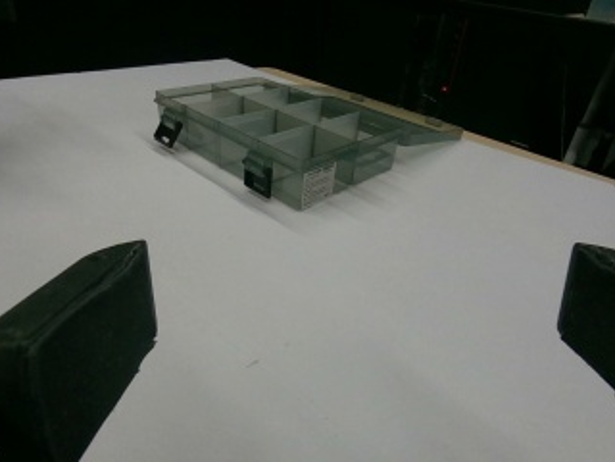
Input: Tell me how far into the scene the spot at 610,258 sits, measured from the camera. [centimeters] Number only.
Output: 7.4
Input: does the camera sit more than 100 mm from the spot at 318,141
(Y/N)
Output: Y
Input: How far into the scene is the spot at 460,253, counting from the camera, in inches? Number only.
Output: 11.1
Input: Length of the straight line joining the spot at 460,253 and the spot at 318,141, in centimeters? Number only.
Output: 15.1
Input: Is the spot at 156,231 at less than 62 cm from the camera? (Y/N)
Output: Y
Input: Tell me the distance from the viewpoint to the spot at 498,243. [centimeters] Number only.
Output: 29.4
